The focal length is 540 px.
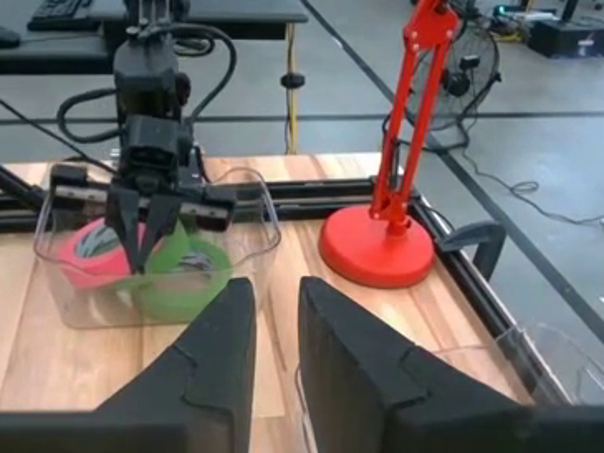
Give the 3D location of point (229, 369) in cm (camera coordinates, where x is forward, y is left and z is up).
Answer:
(6.7, 0.9, -1.8)

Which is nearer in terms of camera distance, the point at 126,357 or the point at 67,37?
the point at 126,357

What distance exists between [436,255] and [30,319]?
515 millimetres

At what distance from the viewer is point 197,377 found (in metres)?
0.06

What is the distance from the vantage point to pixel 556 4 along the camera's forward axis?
5.02 m

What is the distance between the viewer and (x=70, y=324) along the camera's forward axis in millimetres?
561

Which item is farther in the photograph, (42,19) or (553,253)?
(553,253)

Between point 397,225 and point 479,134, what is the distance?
2615 mm

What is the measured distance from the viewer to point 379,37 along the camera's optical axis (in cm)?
447.2

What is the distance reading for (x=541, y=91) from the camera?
3735 mm

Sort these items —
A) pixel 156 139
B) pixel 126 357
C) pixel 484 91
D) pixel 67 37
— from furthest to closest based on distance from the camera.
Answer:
pixel 484 91 → pixel 67 37 → pixel 126 357 → pixel 156 139

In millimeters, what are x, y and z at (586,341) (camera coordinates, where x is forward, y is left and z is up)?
(1939, -937, -382)

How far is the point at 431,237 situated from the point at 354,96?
2.83 m

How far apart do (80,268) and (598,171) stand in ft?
9.71

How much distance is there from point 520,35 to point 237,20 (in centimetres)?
401.5

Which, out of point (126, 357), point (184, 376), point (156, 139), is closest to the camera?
point (184, 376)

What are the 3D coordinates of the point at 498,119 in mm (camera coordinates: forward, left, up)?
(3321, -1144, 634)

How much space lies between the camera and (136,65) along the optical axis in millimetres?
491

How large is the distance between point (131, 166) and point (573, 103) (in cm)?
370.5

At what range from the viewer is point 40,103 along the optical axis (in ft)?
9.40

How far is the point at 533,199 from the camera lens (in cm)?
263.7

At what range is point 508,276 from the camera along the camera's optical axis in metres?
2.16

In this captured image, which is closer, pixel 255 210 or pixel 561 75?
pixel 255 210
